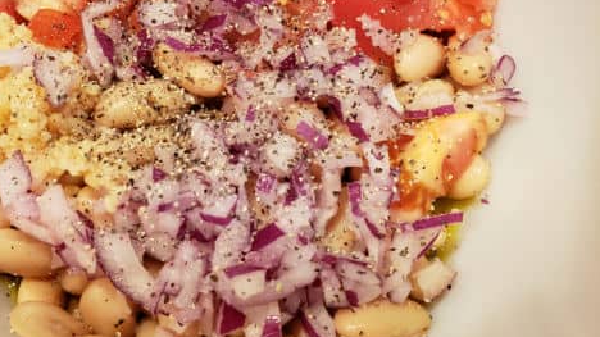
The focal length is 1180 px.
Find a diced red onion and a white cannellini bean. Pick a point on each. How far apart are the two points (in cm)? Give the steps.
Diced red onion: at (123, 265), depth: about 17.5 cm
White cannellini bean: at (141, 104), depth: about 18.3 cm
Difference in the image plane: about 2.4 cm
Depth difference = 18.3 - 17.5 = 0.8 cm
Straight-line distance = sqrt(difference in the image plane^2 + depth difference^2) = sqrt(2.4^2 + 0.8^2) = 2.5 cm
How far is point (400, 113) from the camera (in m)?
0.18
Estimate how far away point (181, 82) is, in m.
0.19
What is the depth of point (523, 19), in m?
0.19
